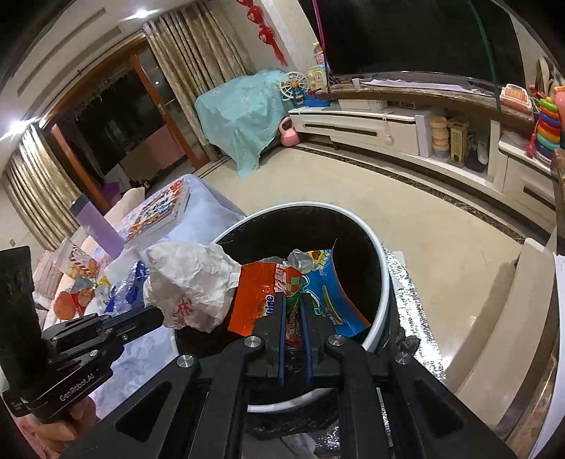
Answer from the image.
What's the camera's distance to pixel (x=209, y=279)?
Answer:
13.4 cm
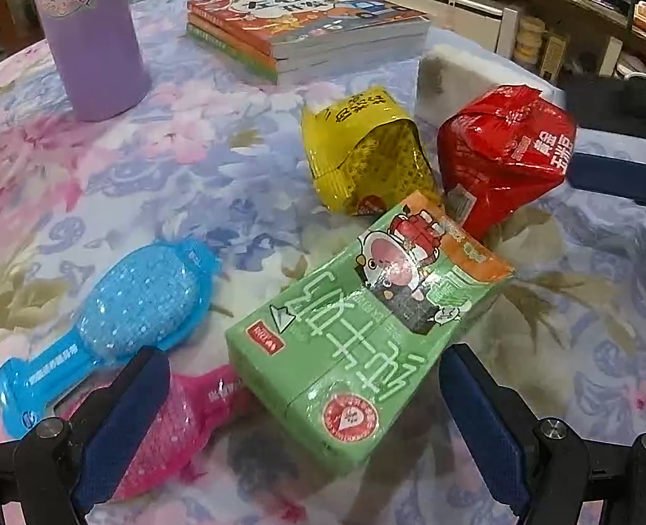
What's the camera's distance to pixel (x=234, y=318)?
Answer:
13.7 cm
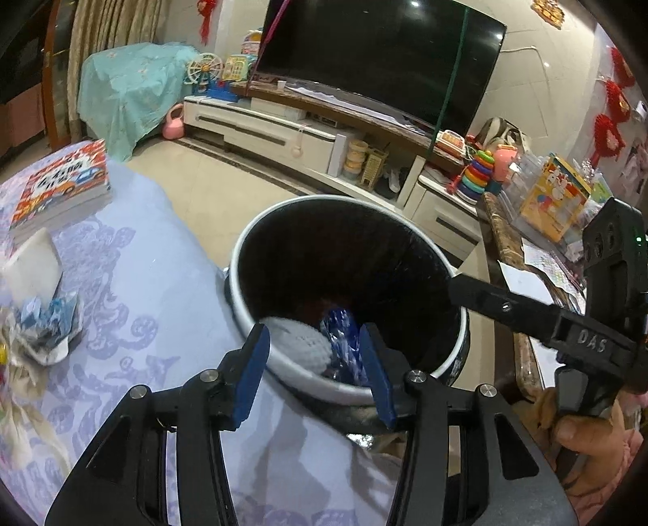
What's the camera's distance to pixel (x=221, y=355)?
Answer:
13.9 cm
